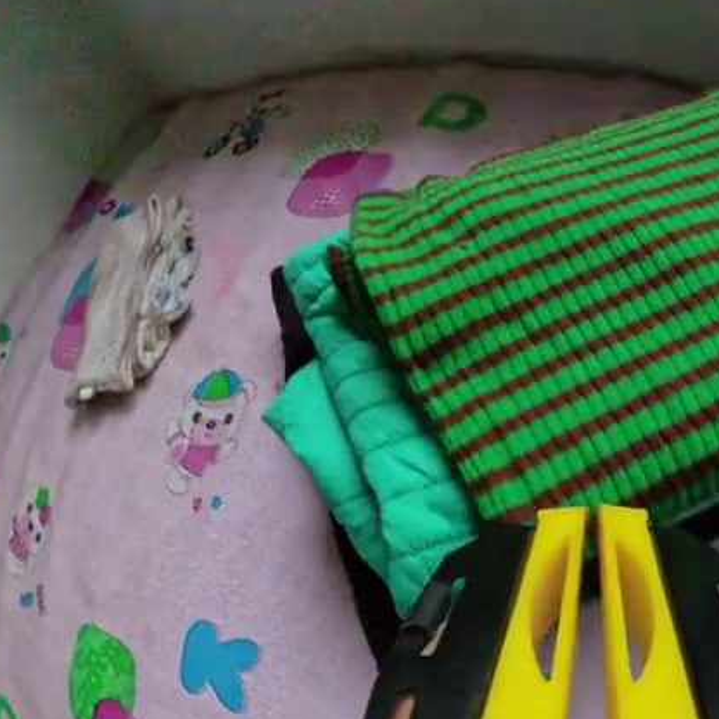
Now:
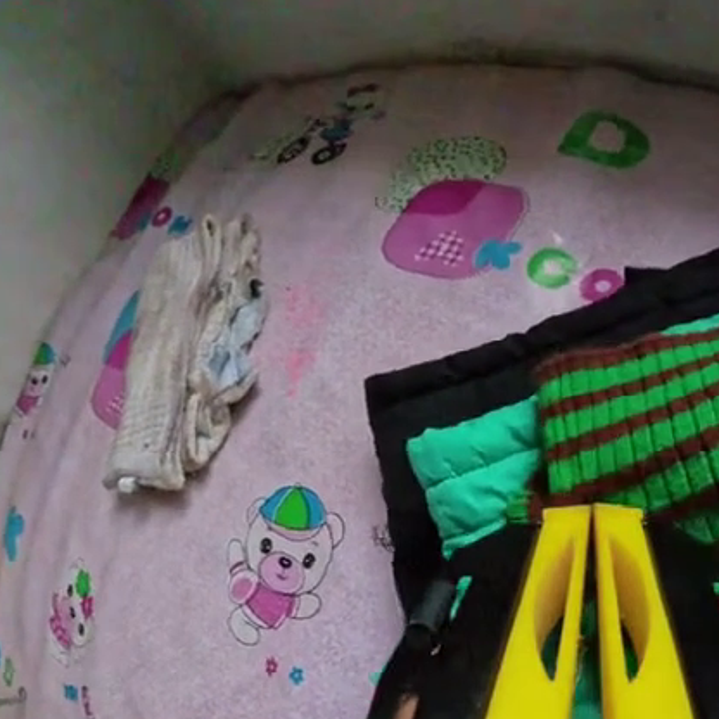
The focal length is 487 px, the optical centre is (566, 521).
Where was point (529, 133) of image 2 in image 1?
[397, 114]
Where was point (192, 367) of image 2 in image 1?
[141, 301]
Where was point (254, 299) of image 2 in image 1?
[189, 252]
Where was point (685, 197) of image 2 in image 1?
[507, 144]
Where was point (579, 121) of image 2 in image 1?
[435, 102]
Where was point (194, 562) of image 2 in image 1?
[138, 445]
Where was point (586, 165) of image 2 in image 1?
[438, 132]
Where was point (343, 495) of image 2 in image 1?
[255, 367]
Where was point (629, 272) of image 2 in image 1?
hidden
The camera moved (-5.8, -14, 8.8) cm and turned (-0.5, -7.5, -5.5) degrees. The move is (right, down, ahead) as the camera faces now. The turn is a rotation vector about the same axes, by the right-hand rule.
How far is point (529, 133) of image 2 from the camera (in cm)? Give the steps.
In image 1: (397, 114)
Lens distortion: too large to triangulate
Estimated depth ≈ 34.3 cm
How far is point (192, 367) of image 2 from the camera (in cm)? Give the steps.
In image 1: (141, 301)
Lens distortion: too large to triangulate
Estimated depth ≈ 31.0 cm
